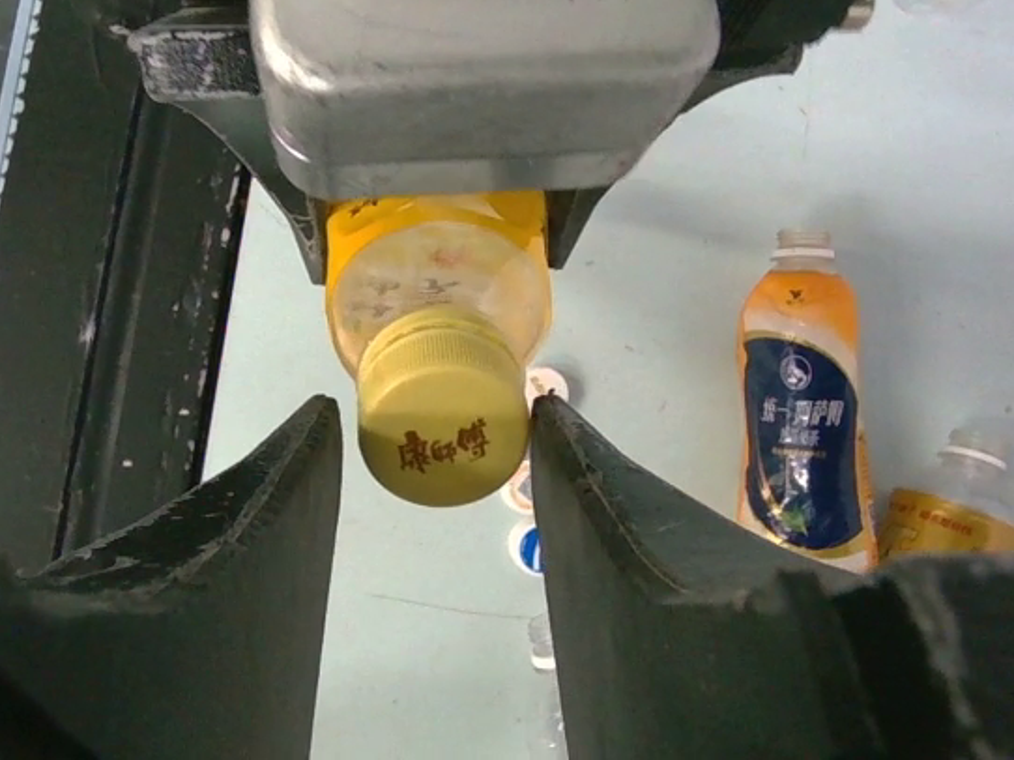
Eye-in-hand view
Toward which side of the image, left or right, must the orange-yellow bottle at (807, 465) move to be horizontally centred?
left
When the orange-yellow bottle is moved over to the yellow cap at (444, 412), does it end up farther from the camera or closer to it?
closer
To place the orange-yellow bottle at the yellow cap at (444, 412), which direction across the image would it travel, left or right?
left
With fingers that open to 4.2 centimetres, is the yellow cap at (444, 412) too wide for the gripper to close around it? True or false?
false
